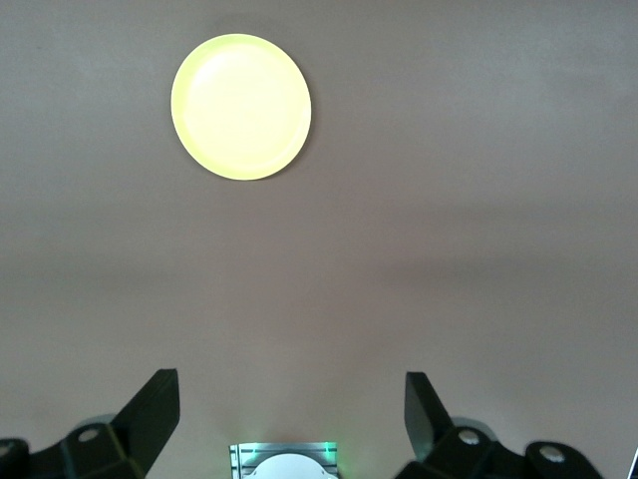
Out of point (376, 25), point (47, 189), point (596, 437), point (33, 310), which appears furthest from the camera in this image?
point (596, 437)

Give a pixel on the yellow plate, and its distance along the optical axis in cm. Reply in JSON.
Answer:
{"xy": [241, 106], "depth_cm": 52.2}

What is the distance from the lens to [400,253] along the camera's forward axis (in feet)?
1.950

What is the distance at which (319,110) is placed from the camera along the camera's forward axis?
53.0cm

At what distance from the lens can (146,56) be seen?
503 mm

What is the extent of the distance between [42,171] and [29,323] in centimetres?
25.1

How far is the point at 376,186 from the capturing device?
0.563m

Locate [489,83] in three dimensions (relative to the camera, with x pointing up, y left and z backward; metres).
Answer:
(0.216, -0.231, -0.526)

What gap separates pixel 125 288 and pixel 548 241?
26.11 inches

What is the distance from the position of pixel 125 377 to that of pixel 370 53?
0.635 m

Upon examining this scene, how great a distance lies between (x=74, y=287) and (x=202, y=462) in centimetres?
38.6

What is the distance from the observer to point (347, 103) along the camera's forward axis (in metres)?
0.528

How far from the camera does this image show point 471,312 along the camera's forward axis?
2.059 feet

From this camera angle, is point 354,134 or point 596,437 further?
point 596,437

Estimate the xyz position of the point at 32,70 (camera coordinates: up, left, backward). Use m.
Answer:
(0.225, 0.381, -0.504)

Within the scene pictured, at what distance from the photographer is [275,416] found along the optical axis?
2.213 feet

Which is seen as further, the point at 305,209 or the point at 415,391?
the point at 305,209

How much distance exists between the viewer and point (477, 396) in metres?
0.675
